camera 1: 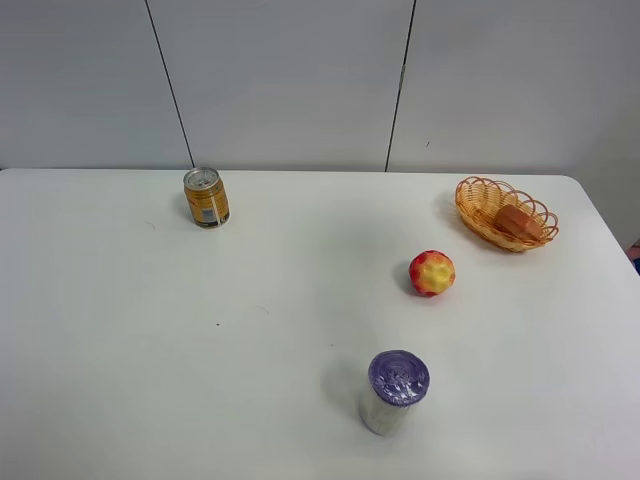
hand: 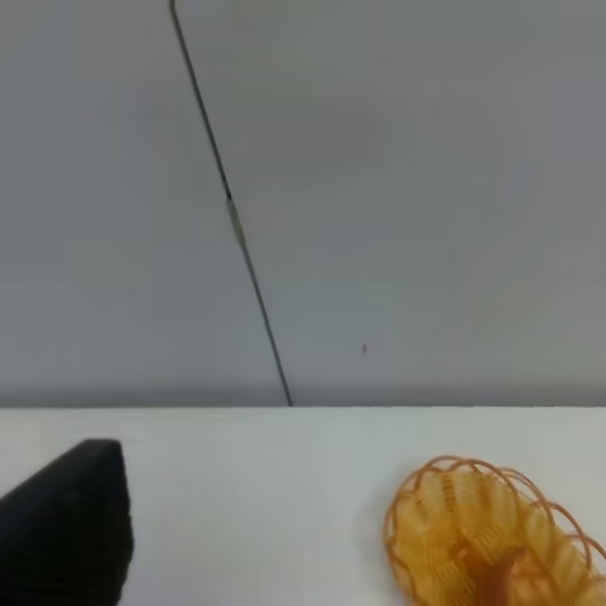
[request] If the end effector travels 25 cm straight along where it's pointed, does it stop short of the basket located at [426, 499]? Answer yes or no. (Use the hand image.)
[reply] yes
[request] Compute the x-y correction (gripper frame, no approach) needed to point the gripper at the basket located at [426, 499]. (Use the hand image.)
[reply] right by 3.0 cm, down by 26.9 cm
